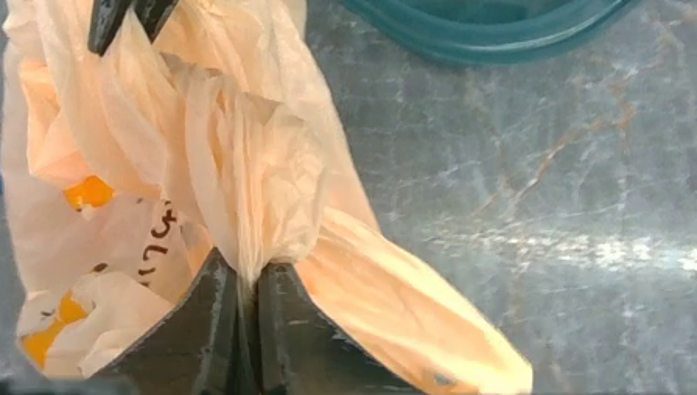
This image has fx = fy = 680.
Q: Between pixel <423, 27> and pixel <227, 364>, what's closest to the camera?
A: Pixel <227, 364>
Q: Between pixel <419, 142> and pixel <291, 338>, what's closest to the camera?
A: Pixel <291, 338>
Q: What is the true 3D distance from pixel <291, 338> to pixel <419, 142>? (Unit: cm)
A: 29.9 centimetres
Q: Please verify whether the lens is less than 20 centimetres from pixel <680, 335>.
A: Nope
Q: Guess how far pixel <473, 220> is from the lens. (Unit: cm)
A: 37.3 centimetres
Q: Range to pixel <689, 216>? (Unit: cm)
A: 37.0 centimetres
Q: Estimate the true distance between pixel <689, 216> and pixel <680, 335>. (Unit: cm)
A: 6.1 centimetres
